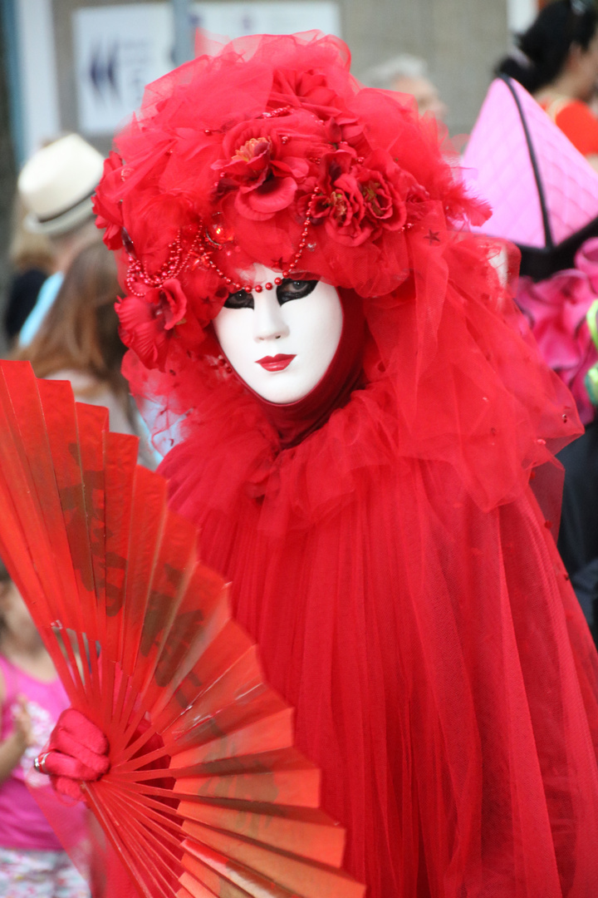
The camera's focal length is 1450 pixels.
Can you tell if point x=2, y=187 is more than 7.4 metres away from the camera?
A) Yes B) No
B
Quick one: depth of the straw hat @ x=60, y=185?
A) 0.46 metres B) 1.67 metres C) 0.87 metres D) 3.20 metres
D
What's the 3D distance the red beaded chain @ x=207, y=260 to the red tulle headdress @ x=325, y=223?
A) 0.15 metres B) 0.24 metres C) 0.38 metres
A
